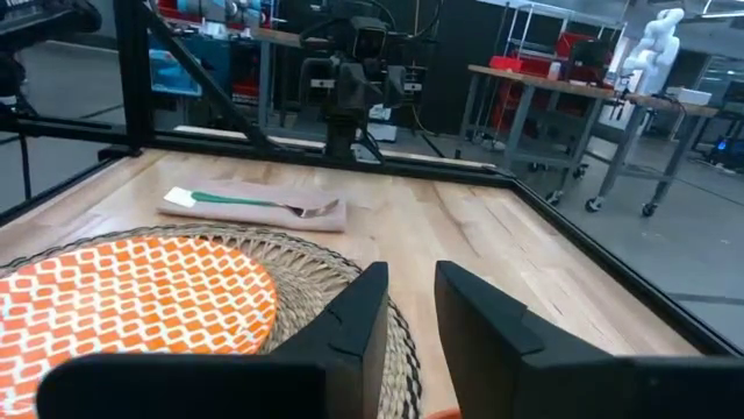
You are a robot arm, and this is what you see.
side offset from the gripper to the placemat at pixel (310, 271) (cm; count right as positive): -7.9
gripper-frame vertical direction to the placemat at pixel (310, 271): down
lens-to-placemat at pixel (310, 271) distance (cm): 40.3
